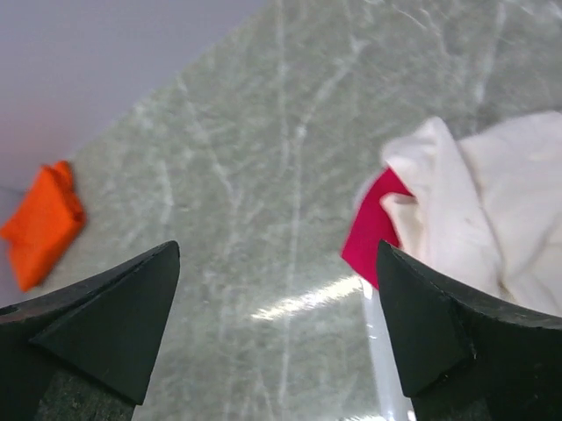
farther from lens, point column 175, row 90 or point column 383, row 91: point column 175, row 90
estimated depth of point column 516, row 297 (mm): 216
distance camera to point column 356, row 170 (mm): 430
